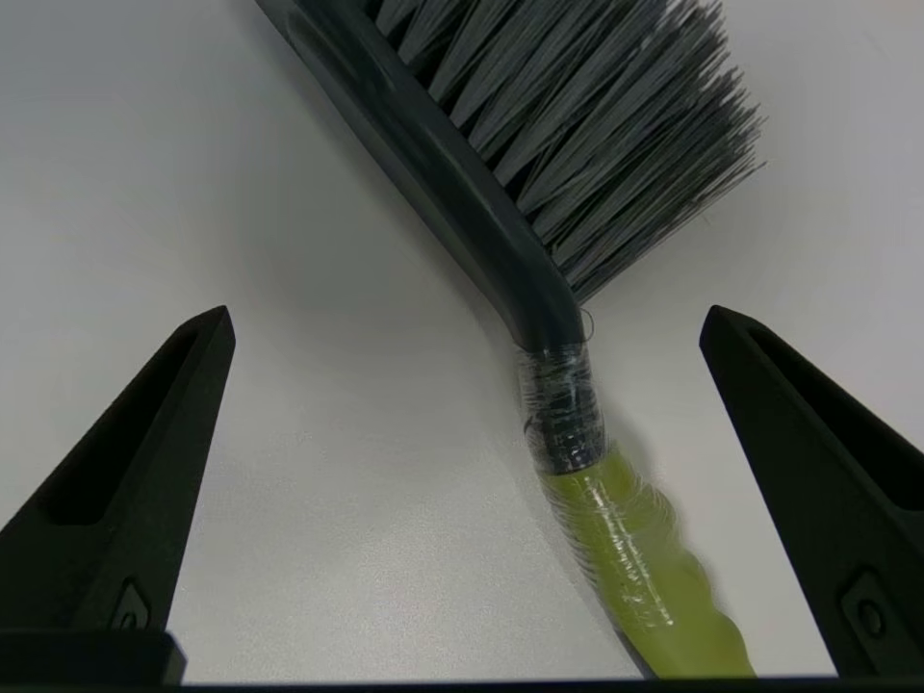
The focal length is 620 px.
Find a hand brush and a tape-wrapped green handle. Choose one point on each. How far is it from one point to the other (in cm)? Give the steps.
Hand brush: at (550, 116), depth ≈ 13.5 cm
Tape-wrapped green handle: at (614, 513), depth ≈ 15.4 cm
Gap in the image plane ≈ 9.3 cm
Depth gap = 15.4 - 13.5 = 1.9 cm
Total distance = √(gap in the image plane² + depth gap²) = √(9.3² + 1.9²) = 9.5 cm
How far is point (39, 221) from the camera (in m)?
0.167
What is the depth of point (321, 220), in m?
0.173
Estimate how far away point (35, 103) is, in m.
0.165
